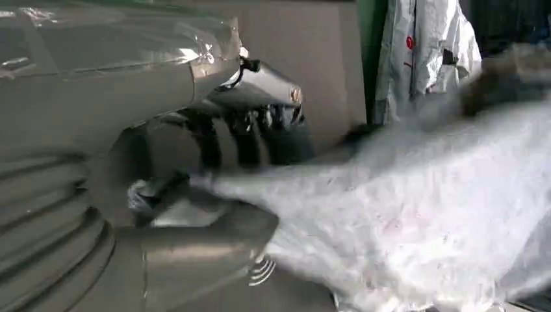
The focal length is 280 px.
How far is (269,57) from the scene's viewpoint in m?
0.244

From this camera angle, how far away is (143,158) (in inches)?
6.90
